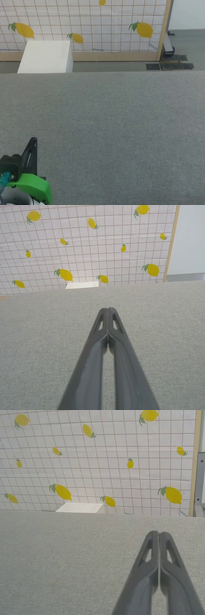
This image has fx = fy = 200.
Question: The point at 30,556 from the point at 35,470, distance? Answer in cm. Tell me briefly.
Answer: Roughly 84.0cm in a straight line.

Question: Please report the distance between the lens and the point at 78,478. Answer in cm. Tell me briefly.
Answer: 108.9cm.

Question: Check whether the distance from the camera to the point at 35,470 exceeds 90cm. Write 1 for yes and 0 for no.
Answer: 1

